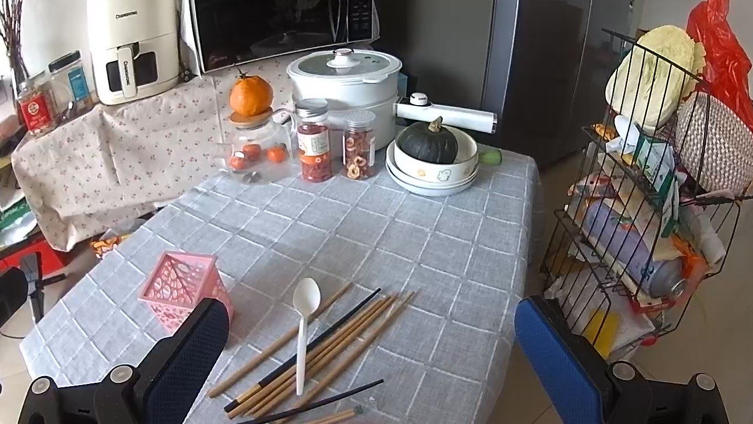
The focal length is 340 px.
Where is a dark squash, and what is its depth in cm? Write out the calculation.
Location: (432, 143)
Endpoints: (397, 140), (457, 140)
Apparent size = 457 - 397 = 60 px
Physical size: about 10.3 cm
Distance = focal length * physical size / apparent size = 340 * 10.3 / 60 = 58.4 cm
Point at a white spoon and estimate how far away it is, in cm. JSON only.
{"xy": [305, 301], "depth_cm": 41.3}
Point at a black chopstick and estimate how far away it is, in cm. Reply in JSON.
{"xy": [308, 407], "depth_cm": 30.9}
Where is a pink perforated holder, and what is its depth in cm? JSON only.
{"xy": [181, 278], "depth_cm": 37.4}
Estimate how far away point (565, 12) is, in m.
0.720
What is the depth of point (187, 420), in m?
0.280
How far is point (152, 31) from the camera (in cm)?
58.1
